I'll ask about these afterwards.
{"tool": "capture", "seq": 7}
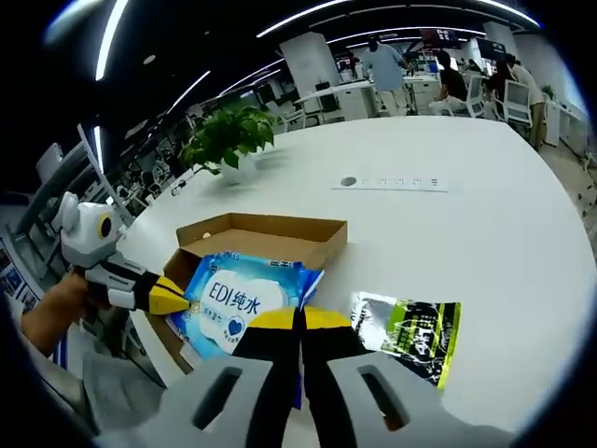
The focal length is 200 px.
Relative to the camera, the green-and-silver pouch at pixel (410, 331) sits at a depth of 18.4 cm.
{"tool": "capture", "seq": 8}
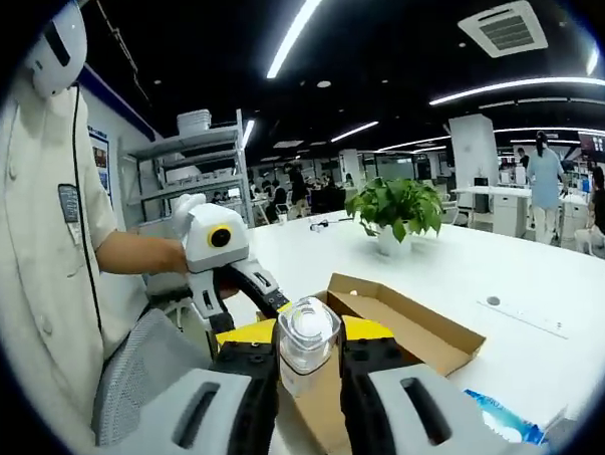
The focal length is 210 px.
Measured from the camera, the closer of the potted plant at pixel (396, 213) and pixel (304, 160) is the potted plant at pixel (396, 213).
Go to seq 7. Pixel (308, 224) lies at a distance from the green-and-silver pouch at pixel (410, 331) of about 24.2 cm.
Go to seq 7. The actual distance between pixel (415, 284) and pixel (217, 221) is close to 42.4 cm.
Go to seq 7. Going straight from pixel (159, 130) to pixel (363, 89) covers 590.8 cm.
